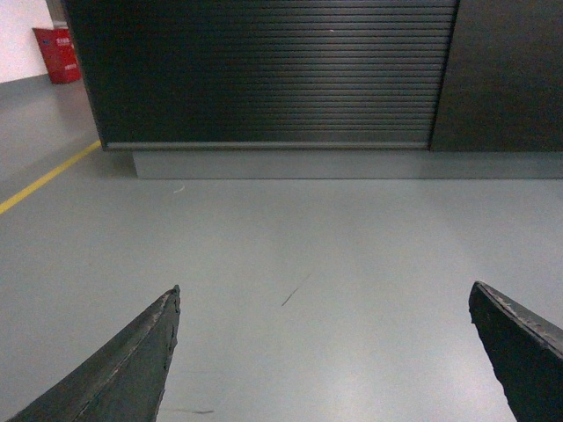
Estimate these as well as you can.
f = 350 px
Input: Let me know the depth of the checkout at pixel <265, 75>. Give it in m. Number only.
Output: 1.287
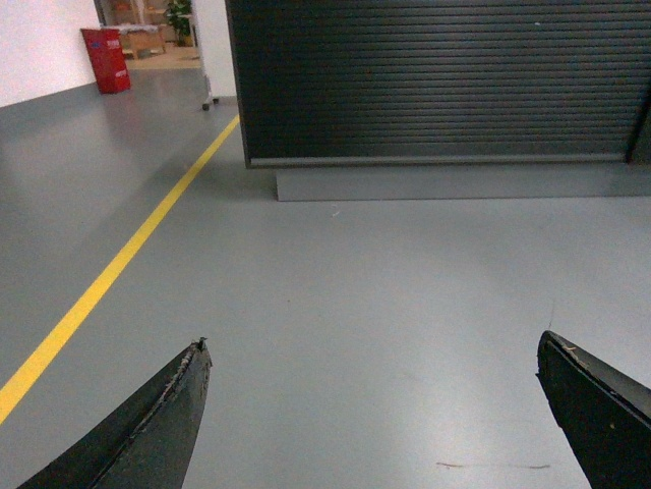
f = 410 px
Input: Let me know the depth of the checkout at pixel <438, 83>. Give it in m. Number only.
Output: 1.281
